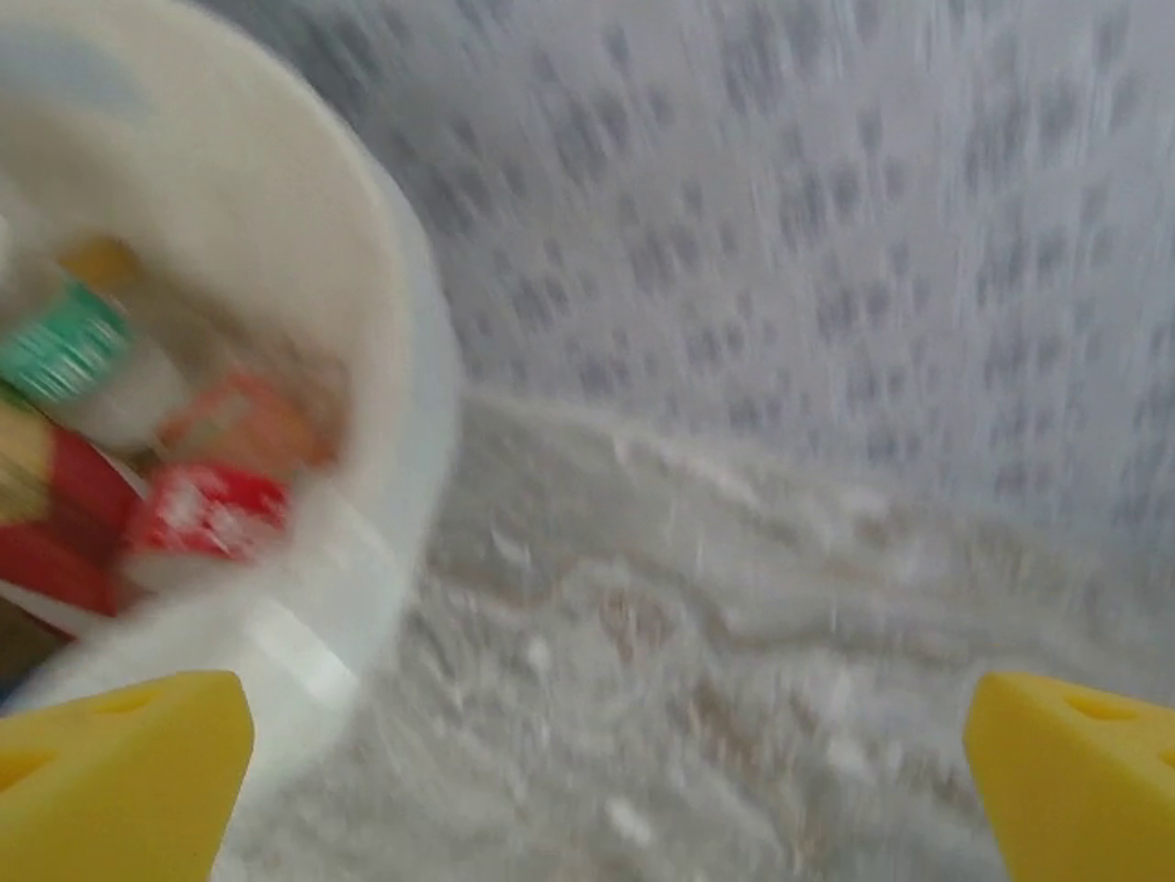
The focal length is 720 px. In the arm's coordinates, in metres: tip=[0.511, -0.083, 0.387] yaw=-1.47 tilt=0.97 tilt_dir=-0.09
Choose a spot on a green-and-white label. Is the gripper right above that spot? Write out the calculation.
Green-and-white label: at (63, 350)
Going straight down, the gripper lands at: (439, 804)
Gap right in the picture ≈ -0.150 m
Gap up in the picture ≈ 0.128 m
Picture right, in the arm's axes = (cos(yaw), sin(yaw)) = (cos(-1.47), sin(-1.47)) = (0.101, -0.995)
Picture up, in the arm's axes = (-sin(yaw), cos(yaw)) = (0.995, 0.101)
Move = gap right × picture right + gap up × picture up = -0.150 × (0.101, -0.995) + 0.128 × (0.995, 0.101) = (0.112, 0.162) m
Target = tip + move = (0.511, -0.083) + (0.112, 0.162) = (0.623, 0.079) m
Length of the move = √(0.112² + 0.162²) = 0.197 m
Lined up (within 0.02 m)? 0.197 ≥ 0.02, so no
